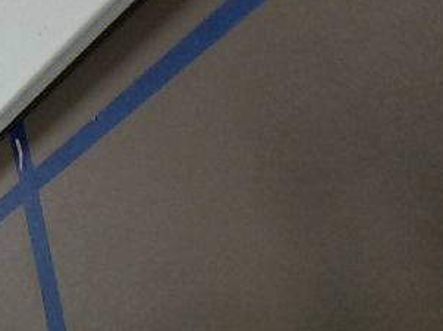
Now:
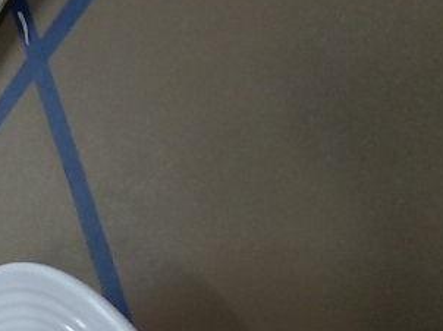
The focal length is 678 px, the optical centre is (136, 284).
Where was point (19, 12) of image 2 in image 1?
[17, 139]
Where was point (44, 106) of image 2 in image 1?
[30, 230]
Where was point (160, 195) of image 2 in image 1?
out of view
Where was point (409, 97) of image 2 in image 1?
[354, 317]
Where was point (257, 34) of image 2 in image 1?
[231, 225]
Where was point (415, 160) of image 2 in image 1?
out of view
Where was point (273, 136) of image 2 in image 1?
[236, 317]
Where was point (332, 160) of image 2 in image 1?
out of view
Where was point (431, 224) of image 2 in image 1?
out of view
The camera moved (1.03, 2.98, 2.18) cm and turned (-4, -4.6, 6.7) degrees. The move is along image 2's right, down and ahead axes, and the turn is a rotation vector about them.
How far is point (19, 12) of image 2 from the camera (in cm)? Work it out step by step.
Same point in image 1: (17, 139)
Lens distortion: small
Without the rotation = (17, 139) rotated by (4, 4.6, -6.7) degrees = (52, 103)
Disparity in y = 103 − 12 = 91 px
Pixels from centre = 103 − 284 = -181 px
Depth = (focal length × move down − pixels from centre × move ahead) ÷ disparity = (678 × 2.98 − (-181) × 2.18) ÷ 91 = (2020.44 − (-394.58)) ÷ 91 = 2415.02 ÷ 91 = 26.5 cm
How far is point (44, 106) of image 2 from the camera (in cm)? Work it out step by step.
Same point in image 1: (30, 230)
Lens distortion: small
Without the rotation = (30, 230) rotated by (4, 4.6, -6.7) degrees = (76, 192)
Disparity in y = 192 − 106 = 86 px
Pixels from centre = 192 − 284 = -92 px
Depth = (focal length × move down − pixels from centre × move ahead) ÷ disparity = (678 × 2.98 − (-92) × 2.18) ÷ 86 = (2020.44 − (-200.56)) ÷ 86 = 2221 ÷ 86 = 25.8 cm
